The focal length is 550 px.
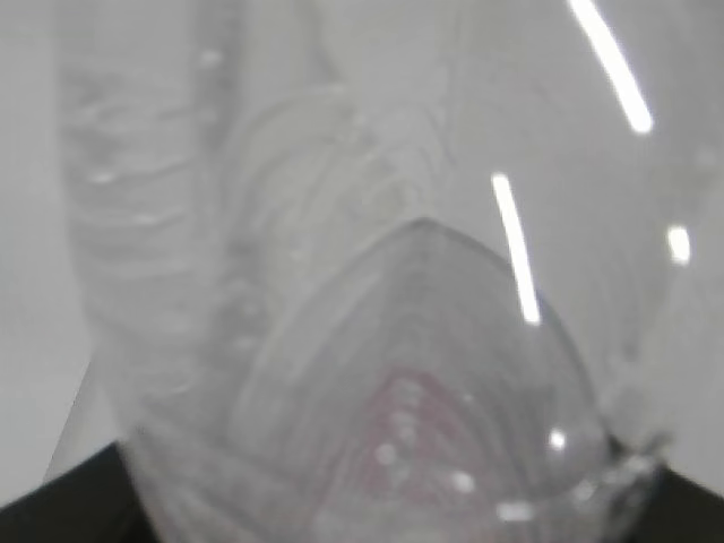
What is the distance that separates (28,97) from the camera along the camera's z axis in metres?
0.41

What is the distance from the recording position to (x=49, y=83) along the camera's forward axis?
422 millimetres

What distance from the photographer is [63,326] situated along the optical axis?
410 millimetres

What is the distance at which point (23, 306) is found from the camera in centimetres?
41.3

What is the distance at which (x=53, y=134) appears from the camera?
1.430ft

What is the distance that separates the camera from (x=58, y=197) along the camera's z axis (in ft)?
1.48

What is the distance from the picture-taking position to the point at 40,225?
1.444 feet

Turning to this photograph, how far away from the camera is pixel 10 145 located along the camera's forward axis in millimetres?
403
